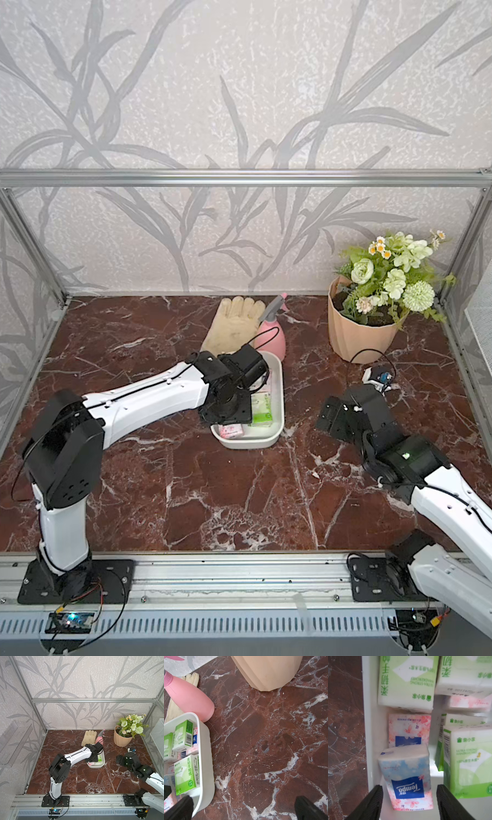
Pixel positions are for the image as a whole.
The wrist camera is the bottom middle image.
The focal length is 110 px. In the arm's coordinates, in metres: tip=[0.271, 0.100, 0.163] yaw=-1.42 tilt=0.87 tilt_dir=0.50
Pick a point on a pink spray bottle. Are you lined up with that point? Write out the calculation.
Pink spray bottle: pixel (188, 698)
Spot straight below the gripper: (271, 787)
Error right in the image: about -0.188 m
Error up in the image: about 0.202 m
Image right, in the arm's axes = (cos(yaw), sin(yaw)) = (cos(-1.42), sin(-1.42)) = (0.150, -0.989)
Image up, in the arm's axes = (-sin(yaw), cos(yaw)) = (0.989, 0.150)
Move = error right * image right + error up * image up = -0.188 * (0.150, -0.989) + 0.202 * (0.989, 0.150) = (0.172, 0.216) m
Goal = tip + move = (0.271, 0.100) + (0.172, 0.216) = (0.443, 0.316) m
Distance to move = sqrt(0.172^2 + 0.216^2) = 0.276 m
Lined up (within 0.02 m)? 0.276 >= 0.02, so no
